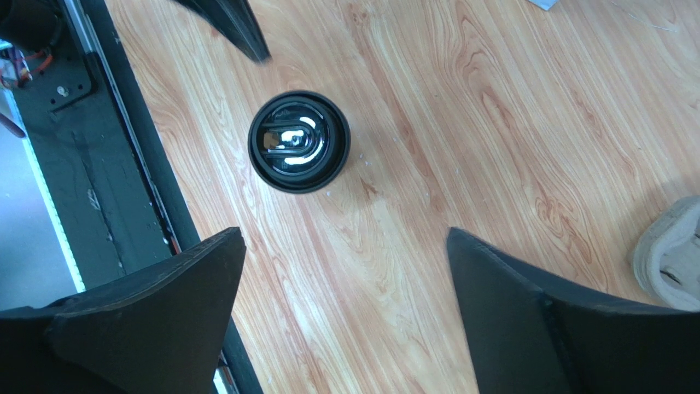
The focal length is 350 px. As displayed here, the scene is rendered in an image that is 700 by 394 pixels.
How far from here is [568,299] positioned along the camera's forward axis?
7.3 cm

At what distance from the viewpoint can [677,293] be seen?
0.290m

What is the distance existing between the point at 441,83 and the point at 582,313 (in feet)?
1.166

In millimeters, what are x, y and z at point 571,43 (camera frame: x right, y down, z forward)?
(238, -160, 367)

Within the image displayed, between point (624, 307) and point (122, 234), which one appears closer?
point (624, 307)

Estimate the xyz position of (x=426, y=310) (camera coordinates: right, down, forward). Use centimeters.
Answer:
(8.7, 12.2, 37.6)

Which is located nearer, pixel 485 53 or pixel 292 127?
pixel 292 127

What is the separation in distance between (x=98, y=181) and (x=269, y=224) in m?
0.222

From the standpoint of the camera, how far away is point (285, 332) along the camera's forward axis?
0.394 m

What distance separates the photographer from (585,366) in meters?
0.063

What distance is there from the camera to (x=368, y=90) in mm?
393

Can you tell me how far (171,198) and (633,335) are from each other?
448mm

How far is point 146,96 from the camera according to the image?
1.399 ft

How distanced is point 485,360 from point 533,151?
31.8 centimetres

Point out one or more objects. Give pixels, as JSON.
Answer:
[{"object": "brown pulp carrier", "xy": [670, 255]}]

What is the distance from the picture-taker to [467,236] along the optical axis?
129 mm

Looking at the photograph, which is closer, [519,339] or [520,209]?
[519,339]

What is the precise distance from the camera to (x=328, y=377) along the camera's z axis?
0.386m
